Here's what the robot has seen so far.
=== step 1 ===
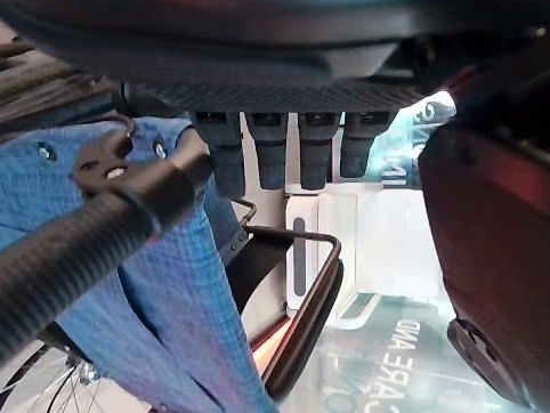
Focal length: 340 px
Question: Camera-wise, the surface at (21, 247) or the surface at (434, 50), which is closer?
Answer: the surface at (434, 50)

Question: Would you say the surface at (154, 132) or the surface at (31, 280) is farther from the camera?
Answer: the surface at (154, 132)

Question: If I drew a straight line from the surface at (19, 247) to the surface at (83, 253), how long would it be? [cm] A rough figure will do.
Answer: 2 cm

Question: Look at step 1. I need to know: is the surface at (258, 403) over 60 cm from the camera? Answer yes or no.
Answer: no

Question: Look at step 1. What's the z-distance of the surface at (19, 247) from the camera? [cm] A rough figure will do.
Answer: 11 cm

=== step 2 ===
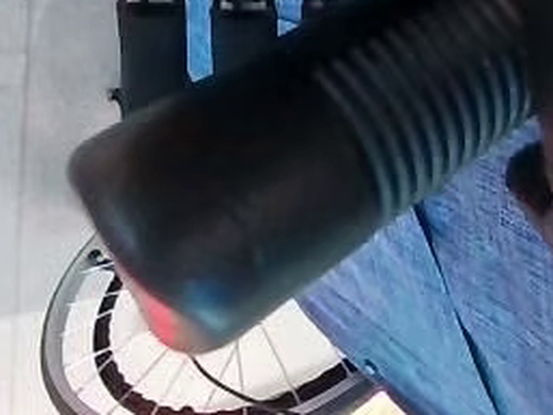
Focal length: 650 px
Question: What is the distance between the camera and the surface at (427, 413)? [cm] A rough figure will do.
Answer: 49 cm

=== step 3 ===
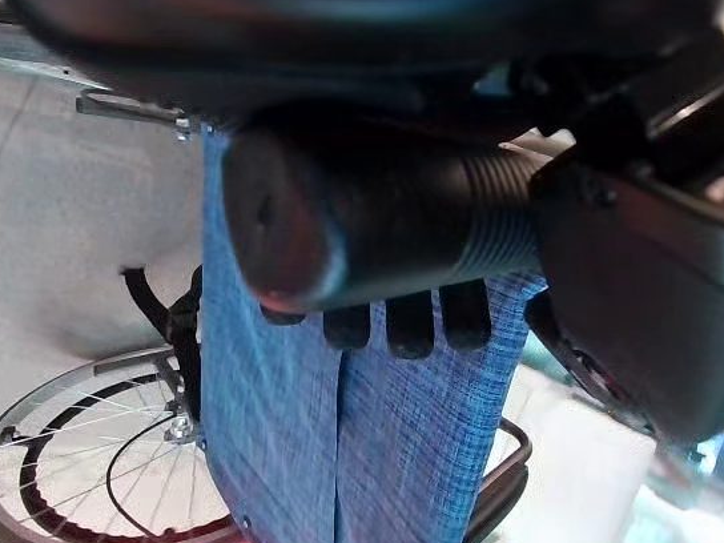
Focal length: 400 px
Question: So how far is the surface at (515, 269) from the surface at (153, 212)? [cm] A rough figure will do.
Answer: 81 cm

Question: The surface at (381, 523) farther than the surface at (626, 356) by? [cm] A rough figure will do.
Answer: 19 cm

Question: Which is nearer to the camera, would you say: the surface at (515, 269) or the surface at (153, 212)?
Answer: the surface at (515, 269)

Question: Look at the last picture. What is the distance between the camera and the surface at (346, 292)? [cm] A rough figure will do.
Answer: 7 cm

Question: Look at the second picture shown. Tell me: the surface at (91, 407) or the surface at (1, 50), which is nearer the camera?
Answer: the surface at (91, 407)

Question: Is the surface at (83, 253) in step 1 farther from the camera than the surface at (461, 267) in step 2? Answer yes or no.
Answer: no

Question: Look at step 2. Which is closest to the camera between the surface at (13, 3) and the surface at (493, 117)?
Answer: the surface at (493, 117)

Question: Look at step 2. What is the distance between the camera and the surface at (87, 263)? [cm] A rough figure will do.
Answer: 83 cm

